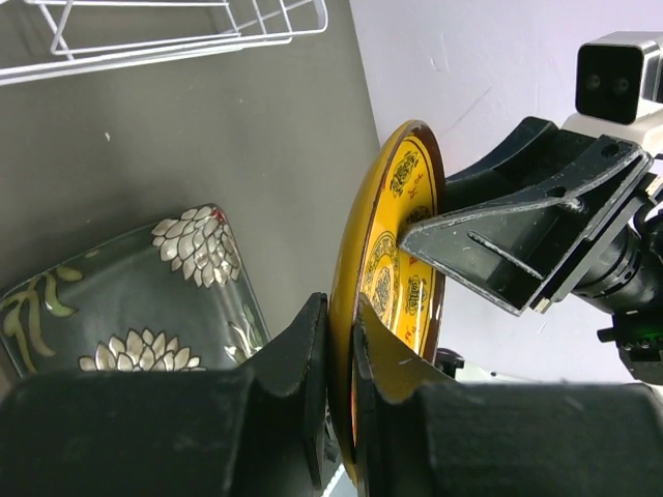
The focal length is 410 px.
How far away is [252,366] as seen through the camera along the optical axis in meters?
0.082

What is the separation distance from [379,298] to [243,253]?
276mm

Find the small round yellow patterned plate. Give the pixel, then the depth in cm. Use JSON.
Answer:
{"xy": [388, 269], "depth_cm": 18.9}

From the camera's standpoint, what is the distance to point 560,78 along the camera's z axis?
0.617 meters

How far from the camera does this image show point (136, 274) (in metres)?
0.313

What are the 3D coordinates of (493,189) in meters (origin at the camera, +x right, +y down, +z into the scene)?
(0.090, -0.034, 0.233)

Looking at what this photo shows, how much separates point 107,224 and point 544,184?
0.300m

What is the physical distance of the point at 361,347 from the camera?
0.315 ft

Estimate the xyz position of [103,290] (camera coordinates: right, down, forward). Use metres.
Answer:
(-0.169, 0.030, 0.291)

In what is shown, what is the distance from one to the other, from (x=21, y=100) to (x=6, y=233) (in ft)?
0.292

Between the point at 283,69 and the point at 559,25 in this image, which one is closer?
the point at 283,69

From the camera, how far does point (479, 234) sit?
0.655ft

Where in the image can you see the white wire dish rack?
(177, 31)

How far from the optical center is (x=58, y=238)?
0.277 m

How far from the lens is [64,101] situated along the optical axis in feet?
0.944

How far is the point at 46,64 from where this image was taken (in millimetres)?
270

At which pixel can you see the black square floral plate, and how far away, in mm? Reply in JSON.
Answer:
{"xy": [156, 281], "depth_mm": 330}

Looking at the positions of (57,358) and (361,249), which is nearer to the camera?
(361,249)

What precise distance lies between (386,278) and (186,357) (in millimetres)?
239

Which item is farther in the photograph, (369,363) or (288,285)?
(288,285)
